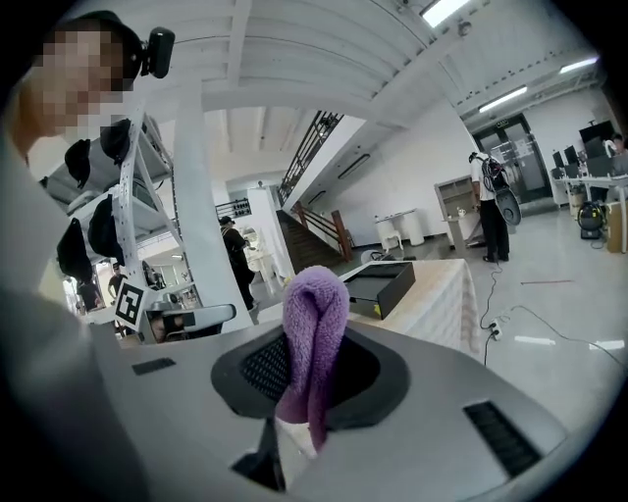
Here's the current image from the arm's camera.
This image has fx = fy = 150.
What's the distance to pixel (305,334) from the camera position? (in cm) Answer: 7 centimetres
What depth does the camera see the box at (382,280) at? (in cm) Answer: 48 centimetres
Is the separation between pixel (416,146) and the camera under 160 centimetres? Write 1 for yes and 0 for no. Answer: 0
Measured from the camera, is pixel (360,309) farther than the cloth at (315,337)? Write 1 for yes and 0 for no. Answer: 1
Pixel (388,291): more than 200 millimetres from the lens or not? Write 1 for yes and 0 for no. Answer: 1
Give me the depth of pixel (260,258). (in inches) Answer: 112 inches
